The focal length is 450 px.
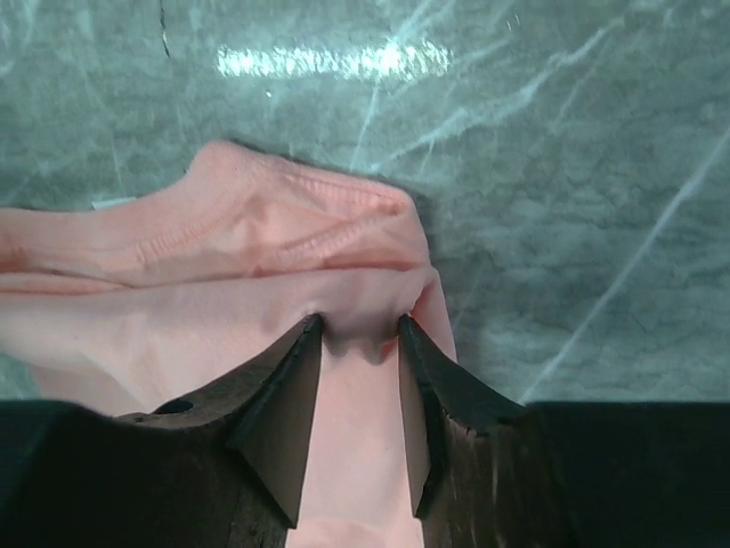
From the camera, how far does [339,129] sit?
167mm

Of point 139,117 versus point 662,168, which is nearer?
point 662,168

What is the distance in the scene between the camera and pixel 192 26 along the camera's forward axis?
17.0 centimetres

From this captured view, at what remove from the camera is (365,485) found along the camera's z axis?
204mm

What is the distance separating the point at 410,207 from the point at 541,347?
2.94 inches

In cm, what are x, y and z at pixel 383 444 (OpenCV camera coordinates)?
(0.4, 7.5, 19.5)

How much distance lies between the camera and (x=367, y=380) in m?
0.185

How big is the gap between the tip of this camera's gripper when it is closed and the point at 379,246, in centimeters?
3.3

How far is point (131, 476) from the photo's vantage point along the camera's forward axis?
0.043m

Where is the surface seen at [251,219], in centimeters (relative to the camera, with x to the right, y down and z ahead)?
(-5.1, -2.1, 18.5)

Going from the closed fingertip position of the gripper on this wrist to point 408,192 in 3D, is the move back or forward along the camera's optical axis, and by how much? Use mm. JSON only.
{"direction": "forward", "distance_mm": 18}

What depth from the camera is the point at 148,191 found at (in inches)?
8.01

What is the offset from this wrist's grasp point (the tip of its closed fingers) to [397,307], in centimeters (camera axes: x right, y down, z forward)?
(1.4, -0.5, 1.5)

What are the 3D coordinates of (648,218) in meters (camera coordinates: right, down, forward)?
(0.091, -0.017, 0.147)

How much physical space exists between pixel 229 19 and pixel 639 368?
199 mm

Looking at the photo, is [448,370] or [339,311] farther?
[339,311]

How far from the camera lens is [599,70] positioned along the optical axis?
13.7 cm

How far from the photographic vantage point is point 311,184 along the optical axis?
172 mm

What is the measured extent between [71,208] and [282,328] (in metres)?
0.136

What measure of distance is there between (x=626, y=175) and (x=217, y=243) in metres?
0.159

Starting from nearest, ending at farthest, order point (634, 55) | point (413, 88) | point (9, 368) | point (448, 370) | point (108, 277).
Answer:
point (448, 370), point (634, 55), point (413, 88), point (108, 277), point (9, 368)

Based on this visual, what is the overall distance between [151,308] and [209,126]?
0.268 ft

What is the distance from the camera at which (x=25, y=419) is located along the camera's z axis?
3.4 centimetres

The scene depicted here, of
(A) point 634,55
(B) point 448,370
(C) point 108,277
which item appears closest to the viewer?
(B) point 448,370

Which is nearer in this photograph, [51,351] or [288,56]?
[288,56]

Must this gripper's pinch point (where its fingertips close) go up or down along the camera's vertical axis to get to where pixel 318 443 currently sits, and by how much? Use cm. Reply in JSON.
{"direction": "down", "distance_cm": 5.8}

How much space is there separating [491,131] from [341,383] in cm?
11.3
